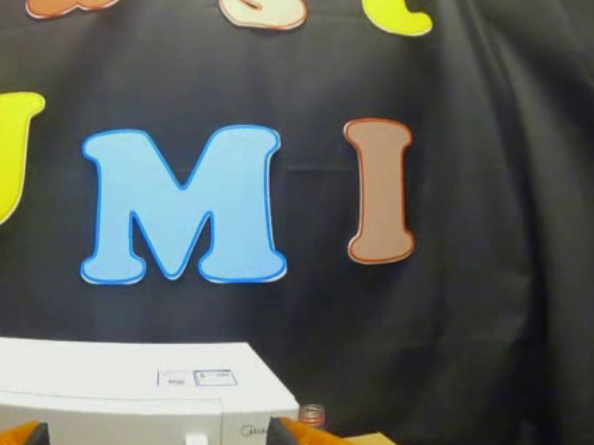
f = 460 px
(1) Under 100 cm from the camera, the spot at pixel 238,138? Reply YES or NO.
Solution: YES.
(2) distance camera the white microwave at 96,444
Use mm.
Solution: Approx. 326 mm.
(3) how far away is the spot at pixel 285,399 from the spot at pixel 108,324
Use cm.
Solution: Approx. 43.8 cm.
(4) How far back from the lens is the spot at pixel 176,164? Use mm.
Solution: Approx. 759 mm.
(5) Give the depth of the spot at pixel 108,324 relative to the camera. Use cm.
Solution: Approx. 69.7 cm.
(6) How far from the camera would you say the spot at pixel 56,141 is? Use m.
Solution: Approx. 0.718 m.
